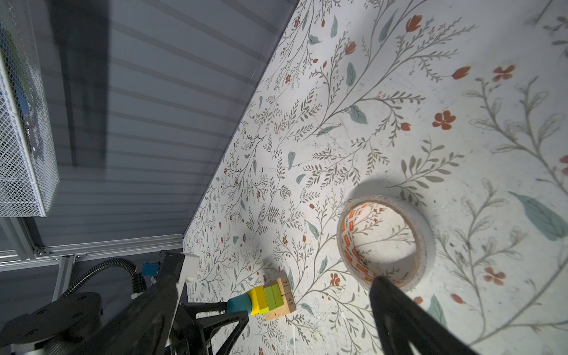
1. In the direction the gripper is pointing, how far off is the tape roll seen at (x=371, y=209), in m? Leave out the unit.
0.127
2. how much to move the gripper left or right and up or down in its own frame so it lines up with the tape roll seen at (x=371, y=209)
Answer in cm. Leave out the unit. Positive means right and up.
+11.6, -5.2
